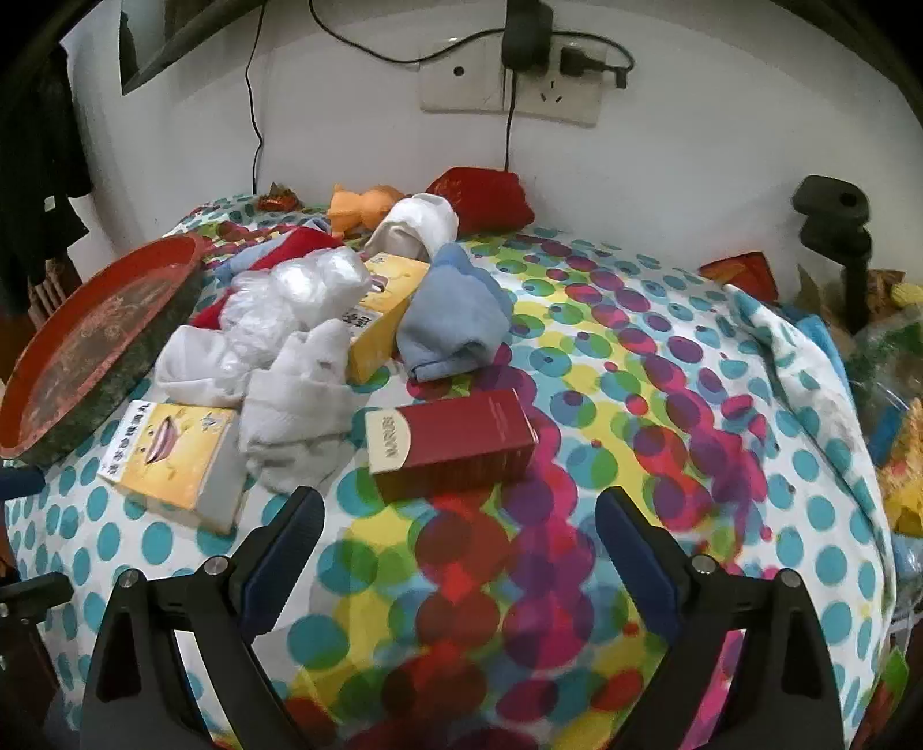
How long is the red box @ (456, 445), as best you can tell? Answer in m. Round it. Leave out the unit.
0.06
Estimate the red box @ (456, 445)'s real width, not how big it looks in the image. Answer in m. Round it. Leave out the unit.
0.04
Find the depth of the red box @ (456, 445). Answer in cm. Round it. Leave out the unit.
13
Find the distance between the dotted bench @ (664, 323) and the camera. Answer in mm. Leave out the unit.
224
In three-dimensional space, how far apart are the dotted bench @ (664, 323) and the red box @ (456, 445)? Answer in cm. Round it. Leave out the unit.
19
